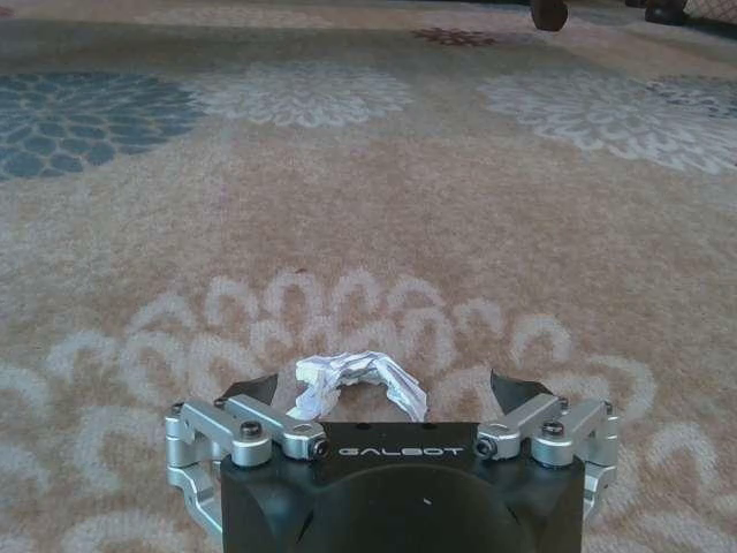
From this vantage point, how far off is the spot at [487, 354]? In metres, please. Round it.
0.27 m
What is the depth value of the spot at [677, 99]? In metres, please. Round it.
0.74 m
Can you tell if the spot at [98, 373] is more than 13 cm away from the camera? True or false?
true
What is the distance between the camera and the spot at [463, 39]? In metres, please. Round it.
1.02 m
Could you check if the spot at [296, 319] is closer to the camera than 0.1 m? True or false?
false
